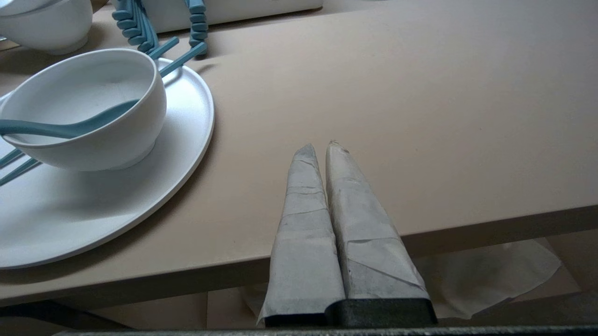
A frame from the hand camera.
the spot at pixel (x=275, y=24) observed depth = 38 centimetres
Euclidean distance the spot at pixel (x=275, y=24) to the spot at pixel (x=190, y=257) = 31 centimetres
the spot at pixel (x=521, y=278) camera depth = 55 centimetres
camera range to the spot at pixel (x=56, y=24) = 34 centimetres
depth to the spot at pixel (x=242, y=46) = 35 centimetres
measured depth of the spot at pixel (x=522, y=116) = 25 centimetres
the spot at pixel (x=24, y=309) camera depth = 19 centimetres
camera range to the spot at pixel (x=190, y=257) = 19 centimetres
